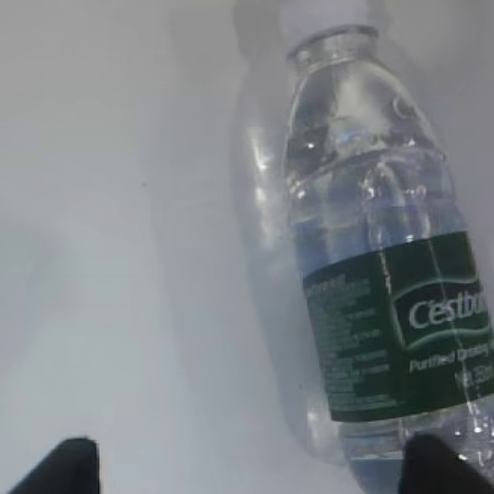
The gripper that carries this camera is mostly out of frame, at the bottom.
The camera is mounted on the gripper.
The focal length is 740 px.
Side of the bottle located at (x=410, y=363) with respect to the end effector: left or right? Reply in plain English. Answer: To grasp the bottle located at (x=410, y=363), the jaws have to slide right.
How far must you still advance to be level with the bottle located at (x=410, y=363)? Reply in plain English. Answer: The fingertips would draw even with the bottle located at (x=410, y=363) after a forward move of 10.9 cm.
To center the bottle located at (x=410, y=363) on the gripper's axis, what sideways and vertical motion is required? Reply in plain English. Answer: In the end effector's frame, pointing the fingers straight at the bottle located at (x=410, y=363) calls for a shift of 5.2 cm to the right and 3.1 cm down.
